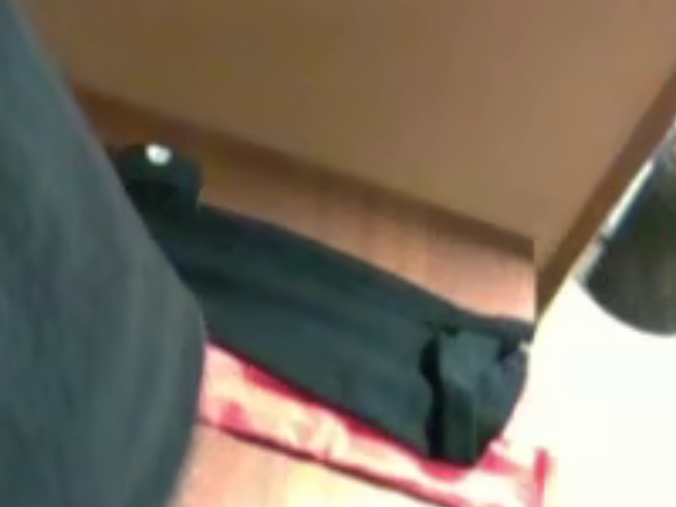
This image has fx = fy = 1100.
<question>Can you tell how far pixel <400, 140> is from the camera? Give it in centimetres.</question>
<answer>Looks like 98.1 centimetres.</answer>
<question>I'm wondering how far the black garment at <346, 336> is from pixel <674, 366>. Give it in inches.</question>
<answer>Close to 77.7 inches.</answer>
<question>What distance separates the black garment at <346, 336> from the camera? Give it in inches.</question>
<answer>Approximately 32.0 inches.</answer>
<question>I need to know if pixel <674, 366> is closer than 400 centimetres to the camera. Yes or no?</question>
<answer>yes</answer>
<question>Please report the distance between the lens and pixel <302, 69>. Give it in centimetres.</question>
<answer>Looks like 94.8 centimetres.</answer>
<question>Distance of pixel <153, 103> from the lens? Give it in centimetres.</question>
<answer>The camera is 97.1 centimetres from pixel <153, 103>.</answer>
